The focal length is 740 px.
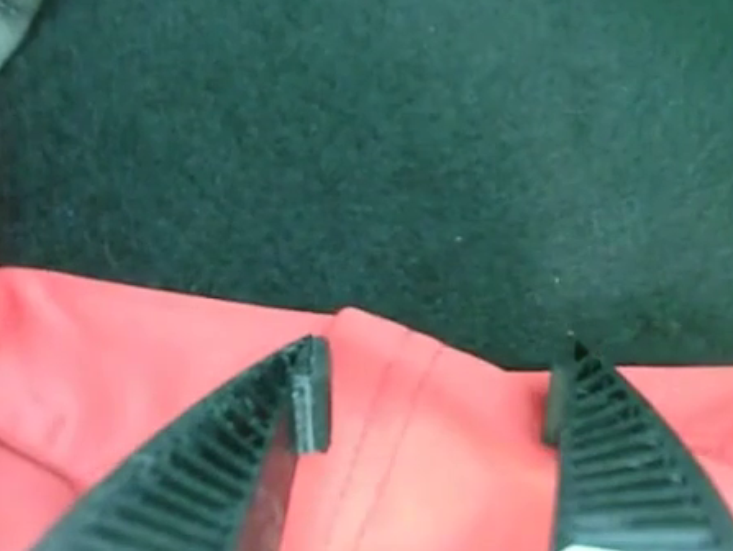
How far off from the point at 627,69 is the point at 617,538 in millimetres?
104

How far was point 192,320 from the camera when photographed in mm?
148

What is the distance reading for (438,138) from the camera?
15.8 centimetres

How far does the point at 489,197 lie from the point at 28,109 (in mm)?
104

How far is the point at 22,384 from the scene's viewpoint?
147mm

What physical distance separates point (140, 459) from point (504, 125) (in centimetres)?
10.0

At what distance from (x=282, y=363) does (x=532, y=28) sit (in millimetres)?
89

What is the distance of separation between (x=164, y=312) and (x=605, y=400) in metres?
0.085

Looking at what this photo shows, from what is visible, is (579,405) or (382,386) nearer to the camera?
(579,405)

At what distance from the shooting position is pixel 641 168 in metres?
0.156

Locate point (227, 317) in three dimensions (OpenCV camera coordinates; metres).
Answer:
(-0.027, 0.008, 0.147)

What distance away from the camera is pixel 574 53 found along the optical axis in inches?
6.14

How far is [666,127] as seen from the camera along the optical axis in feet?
0.510

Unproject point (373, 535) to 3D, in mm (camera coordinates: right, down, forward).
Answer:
(1, 48, 142)

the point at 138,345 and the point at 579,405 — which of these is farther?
the point at 138,345

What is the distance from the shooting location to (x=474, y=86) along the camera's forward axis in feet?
0.517

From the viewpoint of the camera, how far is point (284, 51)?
6.28 inches

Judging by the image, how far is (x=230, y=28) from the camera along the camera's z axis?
0.525 feet

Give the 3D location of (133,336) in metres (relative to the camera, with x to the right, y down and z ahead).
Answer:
(-0.046, 0.012, 0.148)
